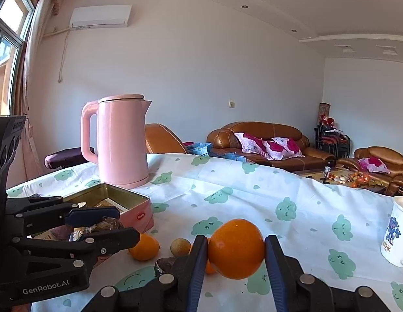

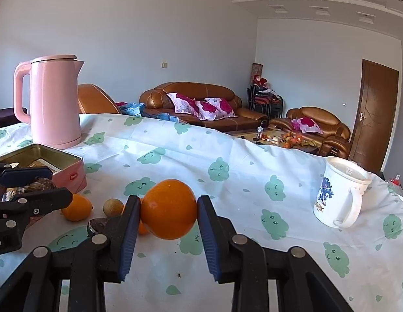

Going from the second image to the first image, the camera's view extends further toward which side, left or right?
left
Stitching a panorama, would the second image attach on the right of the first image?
yes
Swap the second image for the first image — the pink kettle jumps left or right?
right
